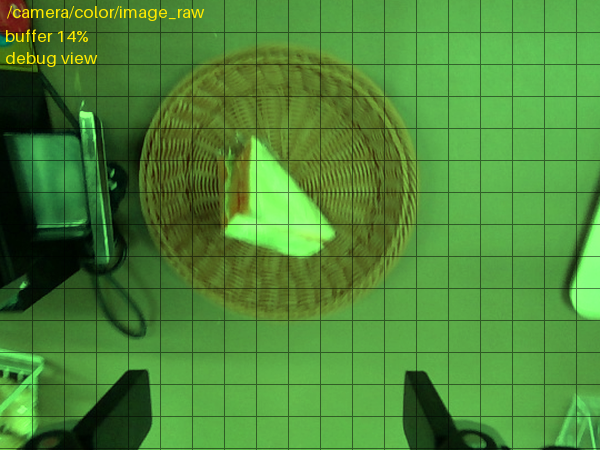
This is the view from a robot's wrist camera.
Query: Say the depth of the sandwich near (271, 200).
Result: 16.0 in.
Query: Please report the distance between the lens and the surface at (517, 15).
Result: 17.3 in.
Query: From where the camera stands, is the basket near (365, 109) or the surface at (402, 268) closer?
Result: The basket near (365, 109).
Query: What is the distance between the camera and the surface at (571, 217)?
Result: 19.6 in.
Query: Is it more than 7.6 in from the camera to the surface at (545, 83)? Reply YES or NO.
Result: YES.
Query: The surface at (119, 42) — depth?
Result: 18.4 in.
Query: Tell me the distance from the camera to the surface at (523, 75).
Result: 17.9 in.
